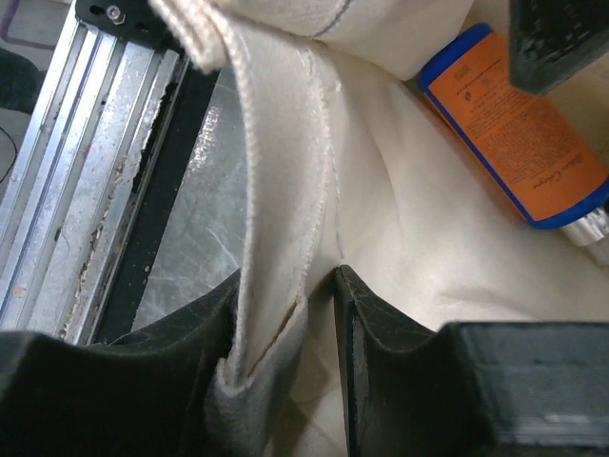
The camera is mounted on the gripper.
Distance of the spot at pixel (560, 131) from the lens?
a: 228 mm
b: 425 mm
c: 793 mm
a
Distance of the spot at pixel (511, 13) from the lens?
a: 103 mm
b: 67 mm
a
Distance of the spot at pixel (228, 251) from the lens?
a: 283 mm
b: 131 mm
a
Distance of the spot at pixel (520, 24) from the lens?
a: 67 mm
b: 102 mm
b
